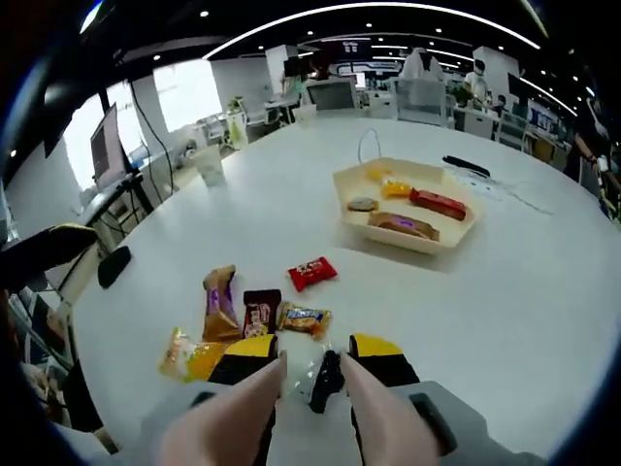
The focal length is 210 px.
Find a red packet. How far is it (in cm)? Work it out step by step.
Position in the image: (311, 273)
Endpoints: (292, 281), (331, 265)
Size in the image = √((331 - 292)² + (281 - 265)²) = 42 px
Actual size ≈ 4.0 cm
Distance = focal length × actual size / size in the image = 210 × 4.0 / 42 = 20.0 cm
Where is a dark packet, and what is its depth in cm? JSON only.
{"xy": [260, 311], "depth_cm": 16.4}
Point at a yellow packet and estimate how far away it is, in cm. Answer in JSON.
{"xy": [188, 357], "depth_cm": 12.5}
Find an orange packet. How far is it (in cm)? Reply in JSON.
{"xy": [305, 318], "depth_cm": 15.9}
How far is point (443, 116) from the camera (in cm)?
113.6
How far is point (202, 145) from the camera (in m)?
3.551
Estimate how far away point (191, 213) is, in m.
0.347
